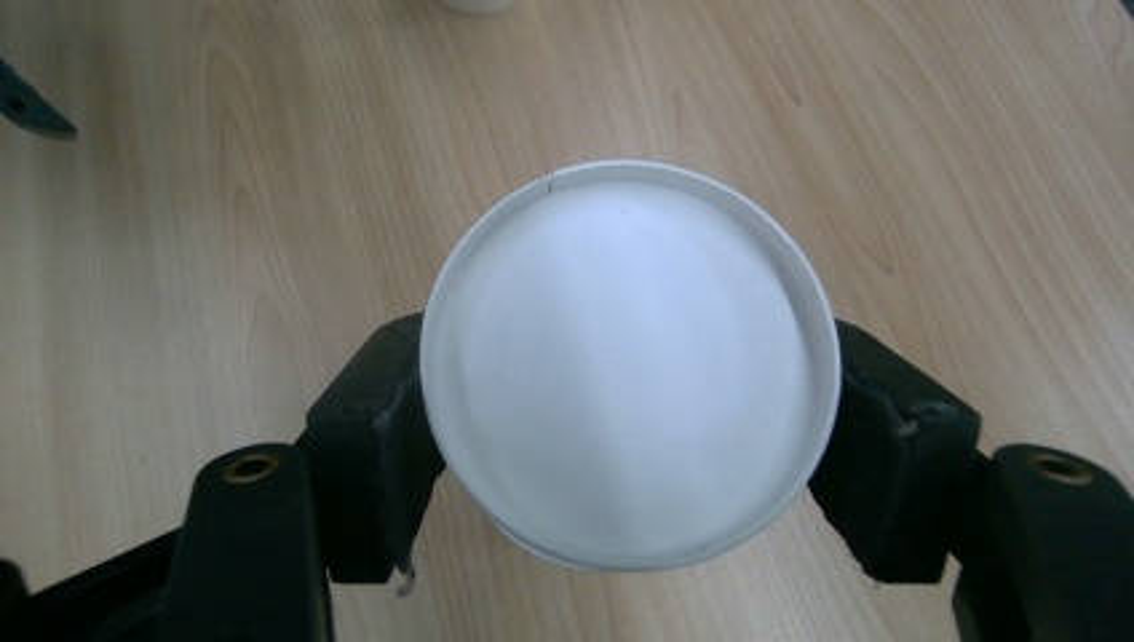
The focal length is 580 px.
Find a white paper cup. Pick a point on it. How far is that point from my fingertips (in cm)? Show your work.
Where the fingertips would meet: at (611, 354), depth ≈ 11.2 cm
White paper cup: at (632, 343), depth ≈ 7.6 cm
Forward = object depth - fingertip depth = 7.6 - 11.2 = -3.6 cm
Right of the fingertips ≈ 0.0 cm
Down from the fingertips ≈ -0.3 cm
Total distance = √(forward² + right² + down²) = √((-3.6)² + 0.0² + (-0.3)²) = 3.6 cm
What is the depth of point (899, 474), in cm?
6.8
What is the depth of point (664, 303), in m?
0.078
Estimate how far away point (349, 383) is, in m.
0.074
